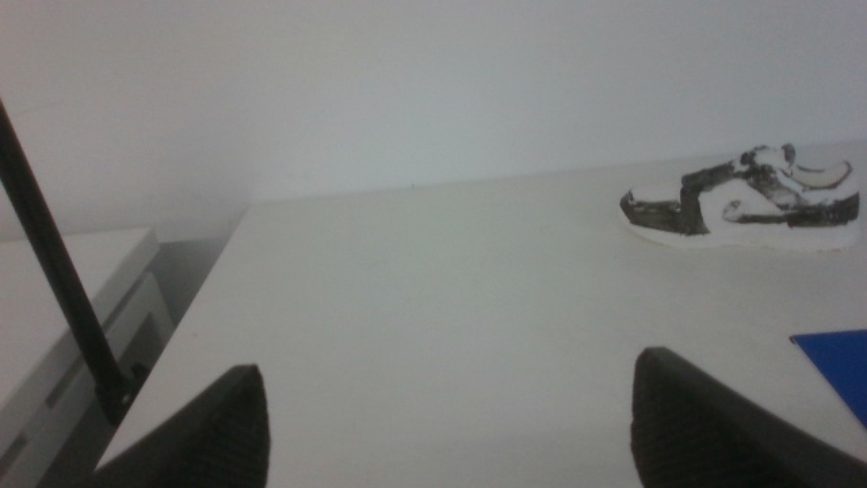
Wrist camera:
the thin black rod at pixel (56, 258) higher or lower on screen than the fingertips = higher
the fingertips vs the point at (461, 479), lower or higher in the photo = higher
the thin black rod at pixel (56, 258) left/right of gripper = left
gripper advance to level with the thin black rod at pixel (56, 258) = 29 centimeters
